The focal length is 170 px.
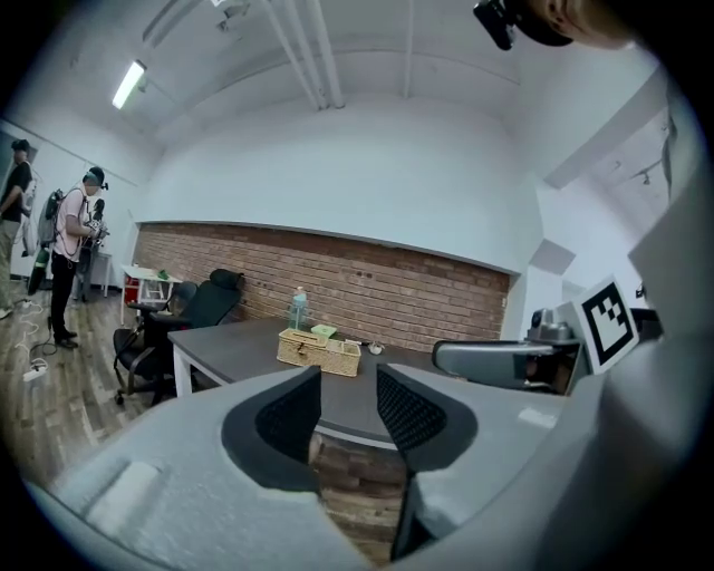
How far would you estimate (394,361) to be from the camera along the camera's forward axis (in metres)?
0.820

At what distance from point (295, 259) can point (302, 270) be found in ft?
0.381

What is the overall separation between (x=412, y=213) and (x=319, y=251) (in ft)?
2.358

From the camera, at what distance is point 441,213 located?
101.7 centimetres

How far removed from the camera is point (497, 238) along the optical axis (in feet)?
3.133

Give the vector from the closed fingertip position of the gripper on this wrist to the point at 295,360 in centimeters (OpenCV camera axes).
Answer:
(-23.1, 23.7, 46.7)

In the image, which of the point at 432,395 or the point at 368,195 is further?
the point at 368,195

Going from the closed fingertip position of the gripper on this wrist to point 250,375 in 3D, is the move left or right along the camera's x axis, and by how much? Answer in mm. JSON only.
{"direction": "left", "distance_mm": 328}

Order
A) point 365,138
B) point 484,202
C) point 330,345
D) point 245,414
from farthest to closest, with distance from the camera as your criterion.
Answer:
point 365,138, point 484,202, point 330,345, point 245,414

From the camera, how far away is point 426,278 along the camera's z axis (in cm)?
113.1

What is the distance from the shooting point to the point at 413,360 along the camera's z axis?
0.878 m

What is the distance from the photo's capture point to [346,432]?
32.4 cm

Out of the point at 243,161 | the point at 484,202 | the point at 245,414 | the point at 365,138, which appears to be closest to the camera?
the point at 245,414

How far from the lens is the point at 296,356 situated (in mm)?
577

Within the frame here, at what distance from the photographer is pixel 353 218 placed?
3.592 ft

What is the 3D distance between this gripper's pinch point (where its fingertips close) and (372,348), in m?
0.848

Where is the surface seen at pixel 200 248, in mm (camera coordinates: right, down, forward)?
(-1710, -389, 1455)

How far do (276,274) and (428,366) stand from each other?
4.110ft

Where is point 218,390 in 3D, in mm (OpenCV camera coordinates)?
(-67, 53, 61)

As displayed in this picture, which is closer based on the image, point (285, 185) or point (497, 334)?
point (497, 334)

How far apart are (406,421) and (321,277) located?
1193 millimetres

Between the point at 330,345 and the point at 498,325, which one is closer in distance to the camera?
the point at 330,345

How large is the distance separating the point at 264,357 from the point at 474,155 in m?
1.926

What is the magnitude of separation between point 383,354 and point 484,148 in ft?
6.012

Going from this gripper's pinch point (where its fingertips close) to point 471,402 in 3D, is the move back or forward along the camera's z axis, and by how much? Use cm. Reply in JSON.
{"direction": "back", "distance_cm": 5.4}

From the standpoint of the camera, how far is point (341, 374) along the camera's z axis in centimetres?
58.9

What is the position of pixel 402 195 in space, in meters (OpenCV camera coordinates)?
(0.326, -0.604, 1.060)
